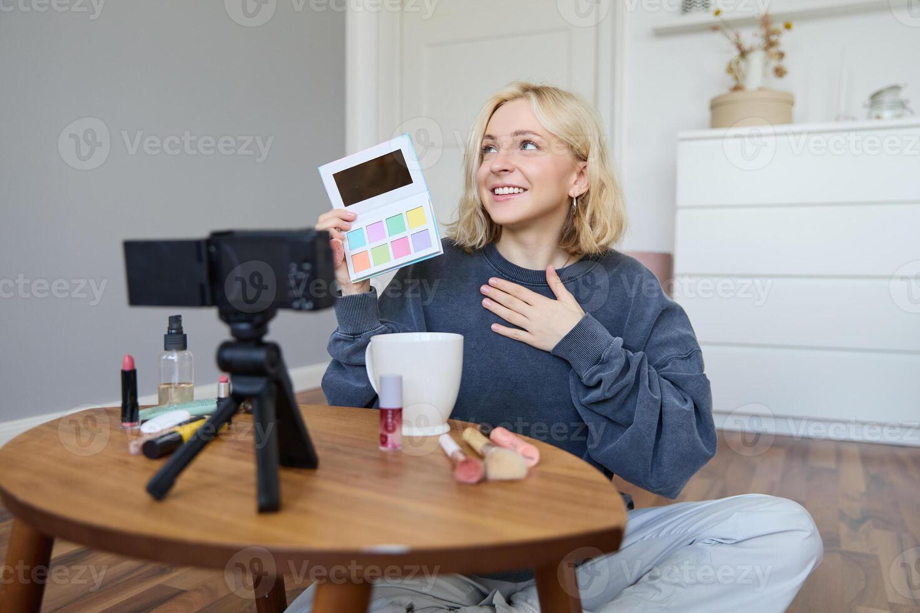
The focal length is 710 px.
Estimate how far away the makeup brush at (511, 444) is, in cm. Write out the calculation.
Opposite edges: (491, 431), (538, 462)
Real size parallel to the image plane ≈ 5.6 cm
Size in pixels = sqrt((538 - 491)^2 + (462 - 431)^2) = 56 px
Depth = focal length * real size / size in pixels = 710 * 5.6 / 56 = 71.0 cm
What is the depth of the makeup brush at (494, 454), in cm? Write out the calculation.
Opposite edges: (462, 434), (528, 472)
Real size parallel to the image plane ≈ 6.6 cm
Size in pixels = sqrt((528 - 462)^2 + (472 - 434)^2) = 76 px
Depth = focal length * real size / size in pixels = 710 * 6.6 / 76 = 61.7 cm
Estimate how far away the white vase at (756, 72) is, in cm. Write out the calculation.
Opposite edges: (756, 49), (755, 90)
Real size parallel to the image plane ≈ 16.5 cm
Size in pixels = sqrt((756 - 755)^2 + (90 - 49)^2) = 41 px
Depth = focal length * real size / size in pixels = 710 * 16.5 / 41 = 285.7 cm
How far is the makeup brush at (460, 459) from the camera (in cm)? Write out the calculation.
Opposite edges: (447, 433), (470, 484)
Real size parallel to the image plane ≈ 4.8 cm
Size in pixels = sqrt((470 - 447)^2 + (484 - 433)^2) = 56 px
Depth = focal length * real size / size in pixels = 710 * 4.8 / 56 = 60.9 cm
